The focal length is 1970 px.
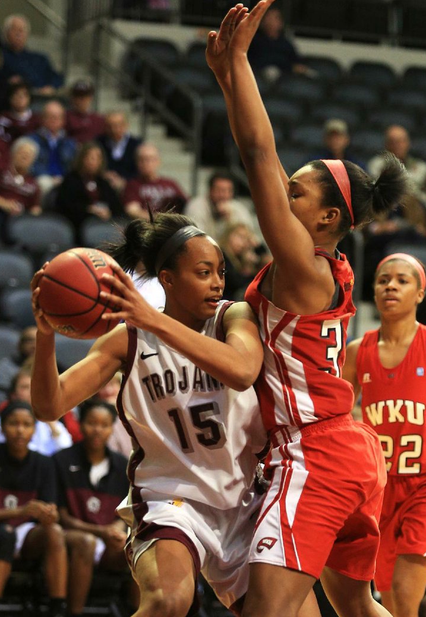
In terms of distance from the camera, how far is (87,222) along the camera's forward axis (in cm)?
1667

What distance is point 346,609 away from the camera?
6.70 meters

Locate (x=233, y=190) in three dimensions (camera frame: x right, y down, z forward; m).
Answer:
(0.19, -1.13, 18.98)

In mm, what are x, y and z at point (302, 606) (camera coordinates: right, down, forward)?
(300, 995, 6591)

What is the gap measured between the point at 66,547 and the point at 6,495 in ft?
1.87

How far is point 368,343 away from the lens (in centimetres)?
934

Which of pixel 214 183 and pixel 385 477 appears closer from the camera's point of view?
pixel 385 477

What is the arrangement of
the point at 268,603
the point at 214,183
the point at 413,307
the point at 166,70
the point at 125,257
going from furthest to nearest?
the point at 166,70, the point at 214,183, the point at 413,307, the point at 125,257, the point at 268,603

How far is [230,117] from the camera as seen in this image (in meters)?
6.30

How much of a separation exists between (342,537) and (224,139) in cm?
1509

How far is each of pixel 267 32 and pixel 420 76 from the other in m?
2.41

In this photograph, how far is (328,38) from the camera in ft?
89.5

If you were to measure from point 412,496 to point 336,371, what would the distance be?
230 centimetres

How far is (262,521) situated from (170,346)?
74 cm

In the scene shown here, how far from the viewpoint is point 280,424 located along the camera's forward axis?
6506 mm

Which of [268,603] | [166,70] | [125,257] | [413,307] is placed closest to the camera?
[268,603]

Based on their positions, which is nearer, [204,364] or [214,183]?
[204,364]

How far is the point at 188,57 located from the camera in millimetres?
23496

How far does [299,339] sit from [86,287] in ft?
2.96

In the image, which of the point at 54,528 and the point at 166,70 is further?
the point at 166,70

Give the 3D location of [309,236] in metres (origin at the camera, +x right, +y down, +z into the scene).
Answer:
(0.30, -0.23, 6.25)

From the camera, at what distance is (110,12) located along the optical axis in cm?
2415

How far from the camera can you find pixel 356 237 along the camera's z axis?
16.2m
